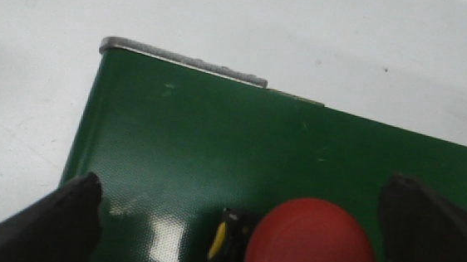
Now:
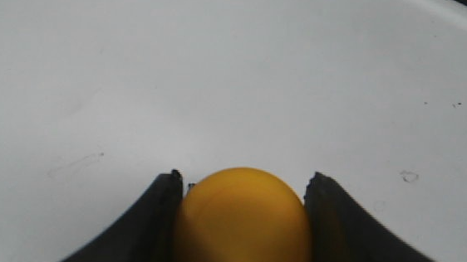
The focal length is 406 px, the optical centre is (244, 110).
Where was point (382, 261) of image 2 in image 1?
on the gripper
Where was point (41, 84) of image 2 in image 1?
out of view
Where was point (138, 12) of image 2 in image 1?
out of view
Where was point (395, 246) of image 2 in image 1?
on the gripper
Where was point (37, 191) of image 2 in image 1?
out of view
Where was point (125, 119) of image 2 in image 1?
out of view
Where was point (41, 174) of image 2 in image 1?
out of view
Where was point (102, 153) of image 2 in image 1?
out of view
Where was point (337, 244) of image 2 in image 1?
on the gripper
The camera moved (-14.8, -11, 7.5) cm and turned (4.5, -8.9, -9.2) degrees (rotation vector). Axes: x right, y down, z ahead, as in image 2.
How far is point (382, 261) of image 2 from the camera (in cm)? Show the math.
In image 1: it moves with the camera, so can't triangulate
Depth ≈ 7.7 cm
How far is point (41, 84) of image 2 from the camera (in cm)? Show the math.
In image 1: out of view, so can't triangulate
Depth ≈ 19.5 cm
